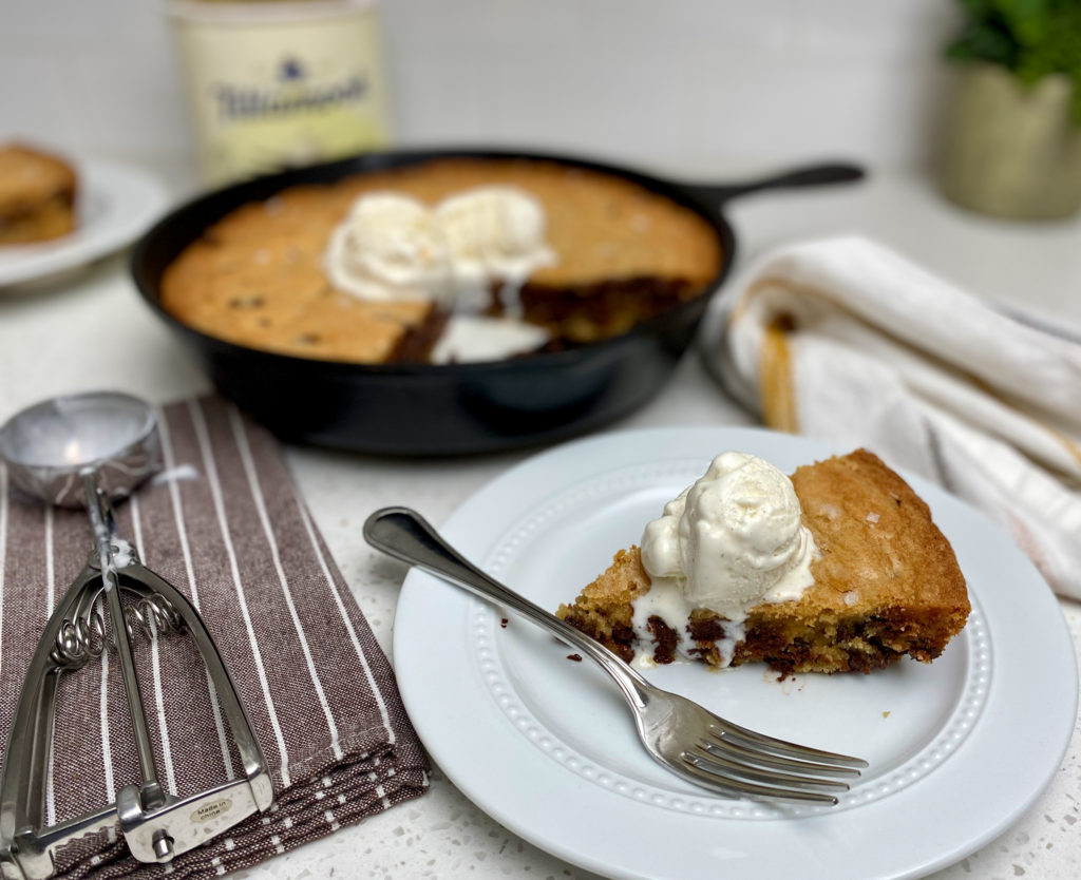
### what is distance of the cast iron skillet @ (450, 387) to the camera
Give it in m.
Somewhere near 0.523 m.

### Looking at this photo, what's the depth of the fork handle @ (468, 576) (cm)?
The depth is 47.8 cm.

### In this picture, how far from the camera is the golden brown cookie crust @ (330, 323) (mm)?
Roughly 606 mm from the viewpoint.

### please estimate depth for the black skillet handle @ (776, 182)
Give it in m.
0.643 m from the camera.

